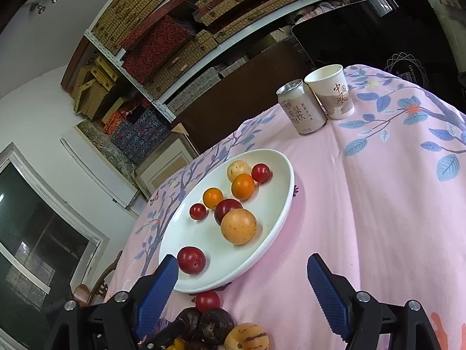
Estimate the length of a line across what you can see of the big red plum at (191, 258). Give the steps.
Physical span ≈ 3.9 cm
Endpoints: (191, 246), (191, 275)
Apparent span = 275 - 246 = 29 px
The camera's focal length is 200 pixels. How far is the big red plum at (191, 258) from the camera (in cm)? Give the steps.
Distance = focal length * physical span / apparent span = 200 * 3.9 / 29 = 26.9 cm
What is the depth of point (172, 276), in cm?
10.3
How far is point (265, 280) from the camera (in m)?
0.200
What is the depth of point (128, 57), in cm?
77.6
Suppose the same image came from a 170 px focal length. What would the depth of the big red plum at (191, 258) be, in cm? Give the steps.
Distance = focal length * physical span / apparent span = 170 * 3.9 / 29 = 22.9 cm
